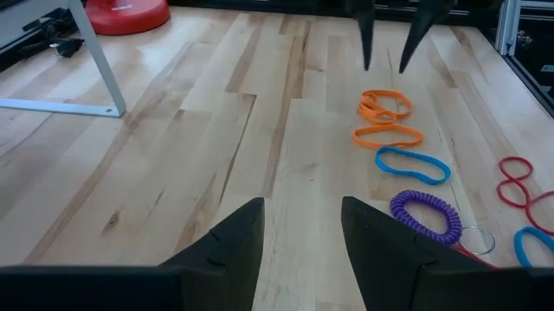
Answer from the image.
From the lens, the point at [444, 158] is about 28.8 cm away.
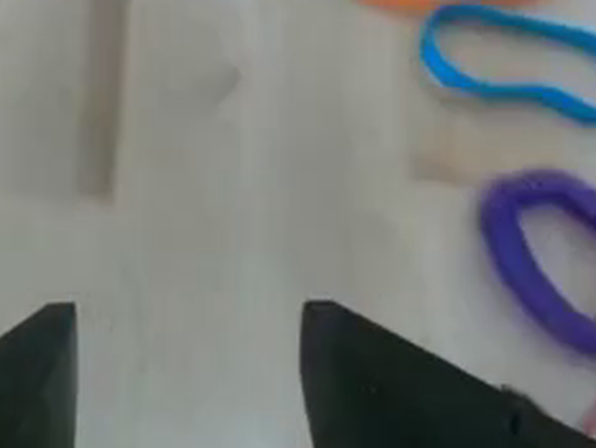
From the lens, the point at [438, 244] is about 25.2 cm away.
